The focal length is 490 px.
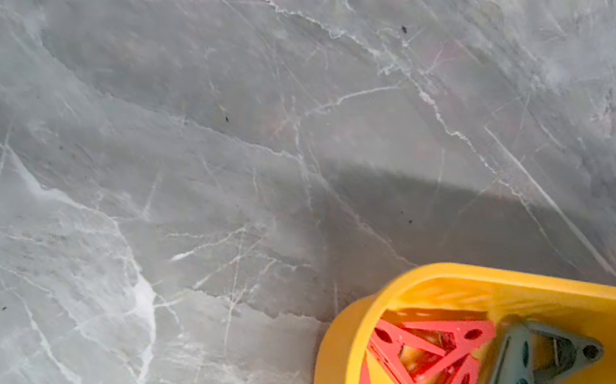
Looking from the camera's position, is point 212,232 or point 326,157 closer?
point 212,232

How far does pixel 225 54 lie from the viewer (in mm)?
269

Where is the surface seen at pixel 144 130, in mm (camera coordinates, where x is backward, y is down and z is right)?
(-244, -28, -83)

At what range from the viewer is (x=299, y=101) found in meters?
0.279

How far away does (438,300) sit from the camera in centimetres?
25.4

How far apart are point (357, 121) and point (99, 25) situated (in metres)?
0.145

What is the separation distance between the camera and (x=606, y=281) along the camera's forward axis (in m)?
0.332

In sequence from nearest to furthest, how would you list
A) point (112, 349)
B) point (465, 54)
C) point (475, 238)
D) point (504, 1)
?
point (112, 349)
point (475, 238)
point (465, 54)
point (504, 1)

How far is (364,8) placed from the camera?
0.309 m

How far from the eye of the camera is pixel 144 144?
242 mm

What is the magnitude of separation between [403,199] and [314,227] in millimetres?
58

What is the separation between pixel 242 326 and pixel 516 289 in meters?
0.128

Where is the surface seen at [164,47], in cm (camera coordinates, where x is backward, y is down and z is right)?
(-25.7, -7.0, -7.6)

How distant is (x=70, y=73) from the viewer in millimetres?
237

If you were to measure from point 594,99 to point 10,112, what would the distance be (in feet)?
1.197

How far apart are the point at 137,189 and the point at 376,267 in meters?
0.132

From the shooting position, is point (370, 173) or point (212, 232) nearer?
point (212, 232)

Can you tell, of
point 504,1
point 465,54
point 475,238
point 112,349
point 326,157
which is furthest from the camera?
point 504,1

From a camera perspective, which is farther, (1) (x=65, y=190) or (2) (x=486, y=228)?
(2) (x=486, y=228)

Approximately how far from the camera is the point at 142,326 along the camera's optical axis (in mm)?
223

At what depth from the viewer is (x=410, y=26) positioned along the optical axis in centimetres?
31.8

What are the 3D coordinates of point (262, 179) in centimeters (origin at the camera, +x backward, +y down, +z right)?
(-26.0, -0.5, -2.5)

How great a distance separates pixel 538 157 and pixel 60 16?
292 millimetres
